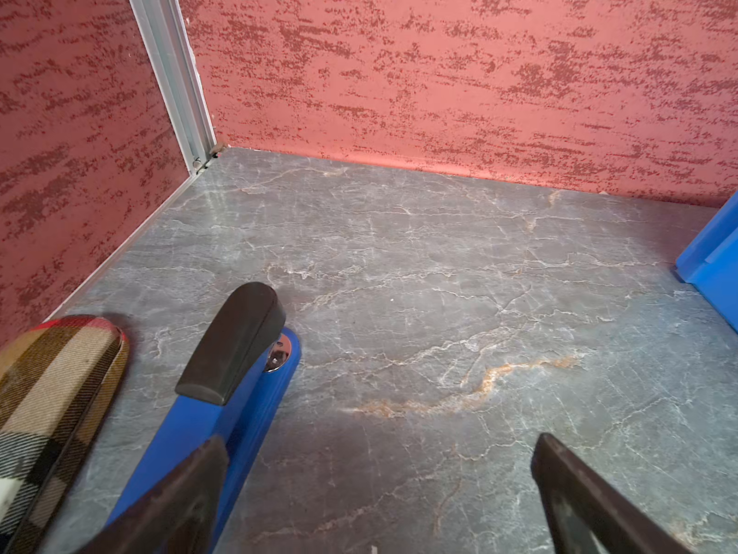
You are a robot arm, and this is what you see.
- Report the depth value at pixel (582, 74). (in cm) Say it as you would aloud.
- Thirty-four centimetres
- Report the depth value at pixel (182, 99). (in cm) Say it as you would aloud.
- Thirty-nine centimetres
- Report the depth value at pixel (477, 365). (in cm) Say it as you would aloud.
- Twenty-two centimetres
- Report the depth value at pixel (18, 131). (in cm) Say it as you would aloud.
- Twenty-five centimetres
- Report the depth value at pixel (693, 360). (in cm) Say it as you would aloud.
- Twenty-three centimetres
- Report the depth value at pixel (297, 36). (in cm) Say it as you would aloud.
- Thirty-six centimetres
- What's the distance from my viewpoint to pixel (417, 331), in cm? Say it as you would aloud.
- Twenty-four centimetres
